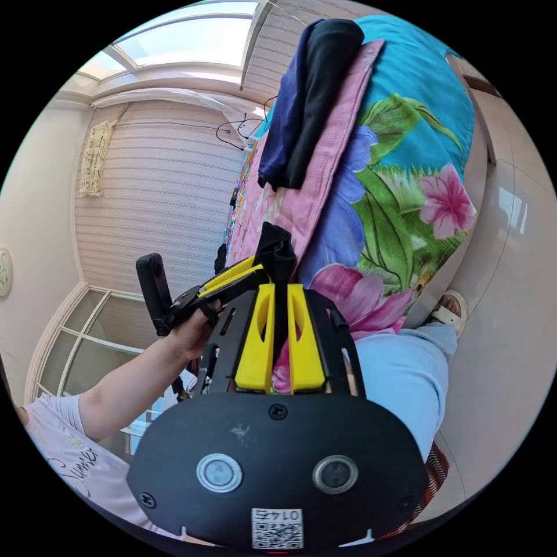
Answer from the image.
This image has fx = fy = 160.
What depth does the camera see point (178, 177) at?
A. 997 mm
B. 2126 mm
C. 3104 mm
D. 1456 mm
D
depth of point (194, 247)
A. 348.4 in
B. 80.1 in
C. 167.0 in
B
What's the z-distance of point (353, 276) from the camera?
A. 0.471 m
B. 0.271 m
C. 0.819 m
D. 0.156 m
D
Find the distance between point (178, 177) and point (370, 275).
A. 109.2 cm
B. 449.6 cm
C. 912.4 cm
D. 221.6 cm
D
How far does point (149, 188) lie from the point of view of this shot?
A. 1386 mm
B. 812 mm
A
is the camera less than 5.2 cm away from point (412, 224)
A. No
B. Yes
A
